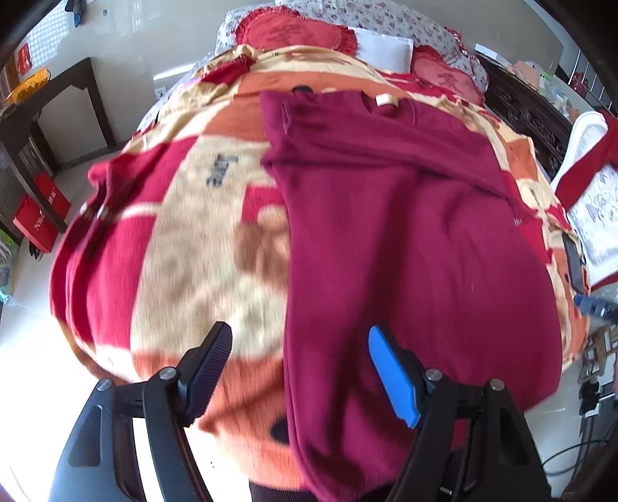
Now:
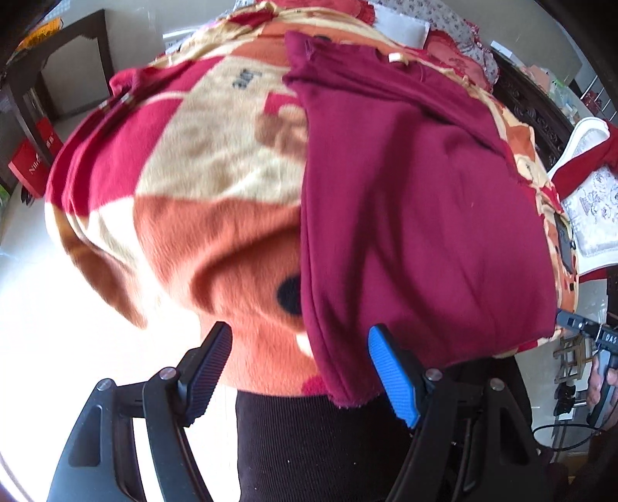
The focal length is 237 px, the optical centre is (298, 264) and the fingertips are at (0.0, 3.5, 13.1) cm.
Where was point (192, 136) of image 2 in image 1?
[171, 272]
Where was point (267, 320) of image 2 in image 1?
[265, 442]
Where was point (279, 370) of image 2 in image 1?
[280, 472]
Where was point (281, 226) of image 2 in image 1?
[266, 386]
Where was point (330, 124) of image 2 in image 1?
[313, 224]
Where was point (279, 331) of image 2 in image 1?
[276, 450]
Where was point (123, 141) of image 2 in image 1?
[107, 275]
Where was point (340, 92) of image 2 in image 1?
[325, 171]
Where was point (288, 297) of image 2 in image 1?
[279, 435]
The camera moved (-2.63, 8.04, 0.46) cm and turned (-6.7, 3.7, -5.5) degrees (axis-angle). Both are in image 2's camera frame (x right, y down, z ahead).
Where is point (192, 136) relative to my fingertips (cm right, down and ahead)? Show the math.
Match in image 1: (171, 272)
Lens distortion: too large to triangulate
Depth by eye ≈ 15.8 cm
Right of the camera ≈ -8.6 cm
Down from the camera ≈ -10.3 cm
From the fingertips = (right, down, depth) − fingertips = (-8.6, -10.3, 15.8) − (0.0, 3.5, 13.1) = (-8.6, -13.8, 2.7) cm
Is that point where the fingertips would close? no
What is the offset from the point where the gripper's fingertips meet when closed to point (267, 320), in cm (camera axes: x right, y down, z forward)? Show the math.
Match in image 1: (265, 442)
Lens distortion: too large to triangulate
Depth by eye ≈ 14.6 cm
Right of the camera ≈ -1.9 cm
Down from the camera ≈ 3.6 cm
From the fingertips = (right, down, depth) − fingertips = (-1.9, 3.6, 14.6) − (0.0, 3.5, 13.1) = (-1.9, 0.1, 1.5) cm
Is that point where the fingertips would close? maybe
